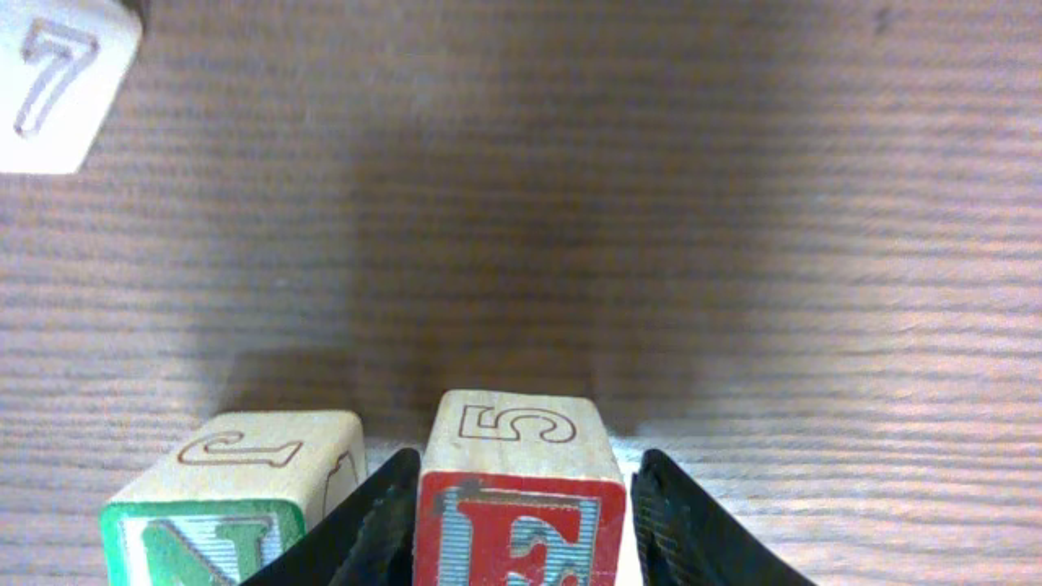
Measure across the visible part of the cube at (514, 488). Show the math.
True span ≈ 2.9 cm
Edges: (420, 488), (624, 488)
Span in the image = 624 - 420 = 204 px
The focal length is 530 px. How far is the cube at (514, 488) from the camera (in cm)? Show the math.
Depth = focal length · true span / span in the image = 530 · 2.9 / 204 = 7.5 cm
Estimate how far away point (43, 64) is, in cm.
7.6
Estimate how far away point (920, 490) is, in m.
0.110
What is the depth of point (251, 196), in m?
0.095
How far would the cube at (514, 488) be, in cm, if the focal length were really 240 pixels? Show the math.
Depth = focal length · true span / span in the image = 240 · 2.9 / 204 = 3.4 cm
